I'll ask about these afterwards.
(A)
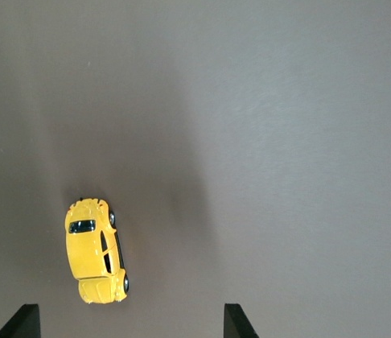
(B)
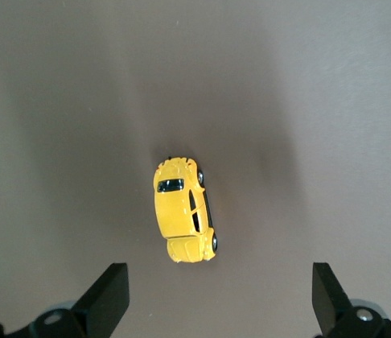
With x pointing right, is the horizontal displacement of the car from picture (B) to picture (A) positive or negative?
negative
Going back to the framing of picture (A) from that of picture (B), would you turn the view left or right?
right
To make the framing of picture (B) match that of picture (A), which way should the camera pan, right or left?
right
